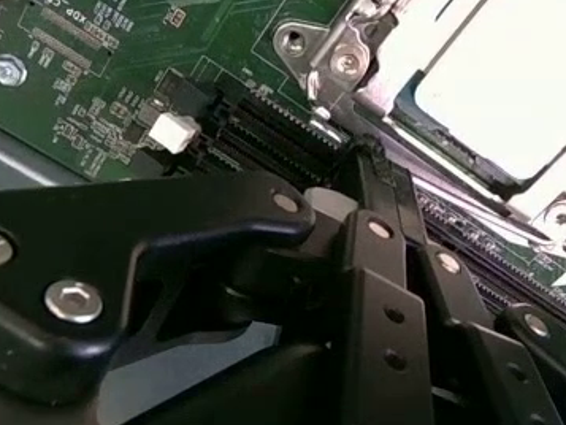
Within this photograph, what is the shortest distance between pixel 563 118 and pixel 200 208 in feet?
0.308

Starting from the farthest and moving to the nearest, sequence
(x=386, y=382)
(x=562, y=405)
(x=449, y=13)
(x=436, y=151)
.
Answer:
(x=436, y=151) > (x=449, y=13) > (x=562, y=405) > (x=386, y=382)

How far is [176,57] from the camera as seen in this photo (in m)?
0.154

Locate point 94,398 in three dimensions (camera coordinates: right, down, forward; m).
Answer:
(-0.023, 0.023, 0.078)

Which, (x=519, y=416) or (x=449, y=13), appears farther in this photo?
(x=449, y=13)

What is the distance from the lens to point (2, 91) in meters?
0.162

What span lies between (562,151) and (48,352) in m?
0.127

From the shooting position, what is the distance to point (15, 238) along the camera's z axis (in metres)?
0.081

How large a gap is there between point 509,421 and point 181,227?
0.178 feet

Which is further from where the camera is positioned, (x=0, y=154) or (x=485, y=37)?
(x=0, y=154)

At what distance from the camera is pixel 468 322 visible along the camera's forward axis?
0.104m

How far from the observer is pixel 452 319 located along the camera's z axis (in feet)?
0.344

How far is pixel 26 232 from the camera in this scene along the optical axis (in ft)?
0.273

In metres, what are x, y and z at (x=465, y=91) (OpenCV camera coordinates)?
(0.042, -0.028, 0.143)

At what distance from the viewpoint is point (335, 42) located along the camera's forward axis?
0.144 m

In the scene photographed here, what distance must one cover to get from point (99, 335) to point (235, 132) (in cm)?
9.2

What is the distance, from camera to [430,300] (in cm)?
11.2

